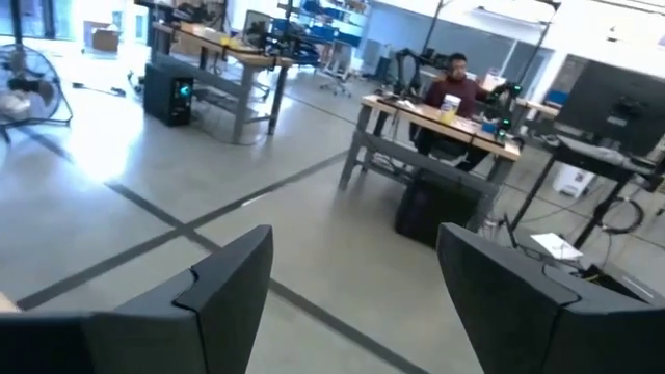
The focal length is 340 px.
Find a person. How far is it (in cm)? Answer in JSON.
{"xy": [457, 78], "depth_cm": 308.0}
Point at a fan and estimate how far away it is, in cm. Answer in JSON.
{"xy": [23, 83], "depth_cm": 267.6}
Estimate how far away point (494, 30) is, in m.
4.20
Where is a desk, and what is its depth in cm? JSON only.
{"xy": [436, 116], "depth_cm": 273.2}
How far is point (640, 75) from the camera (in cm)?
222.6
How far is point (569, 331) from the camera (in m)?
0.06
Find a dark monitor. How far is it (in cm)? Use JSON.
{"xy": [613, 99], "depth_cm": 227.2}
